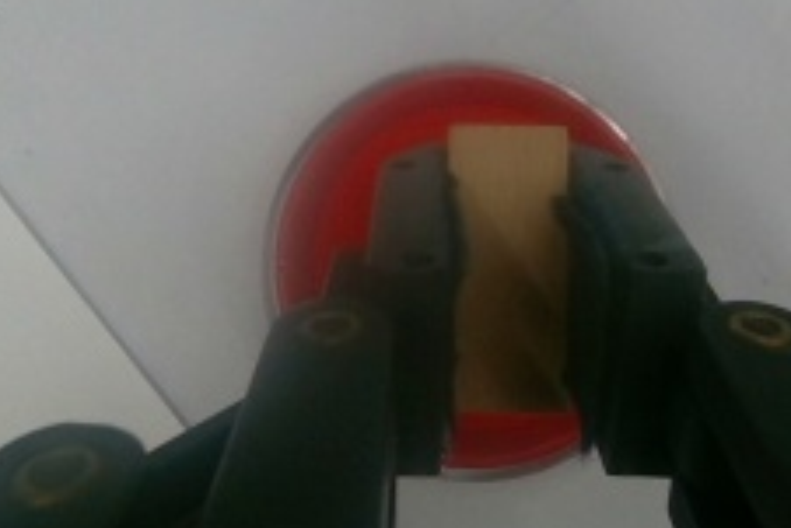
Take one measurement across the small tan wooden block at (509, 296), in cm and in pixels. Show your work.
True size ~ 3.5 cm
Edge pixels: (509, 127), (509, 410)
Size in pixels = 410 - 127 = 283 px
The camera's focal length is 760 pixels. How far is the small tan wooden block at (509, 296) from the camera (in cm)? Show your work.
Distance = focal length * true size / size in pixels = 760 * 3.5 / 283 = 9.4 cm
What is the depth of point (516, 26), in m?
0.17
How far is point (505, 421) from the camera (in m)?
0.14
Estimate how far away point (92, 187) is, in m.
0.15
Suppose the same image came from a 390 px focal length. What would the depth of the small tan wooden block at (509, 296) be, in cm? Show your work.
Distance = focal length * true size / size in pixels = 390 * 3.5 / 283 = 4.8 cm
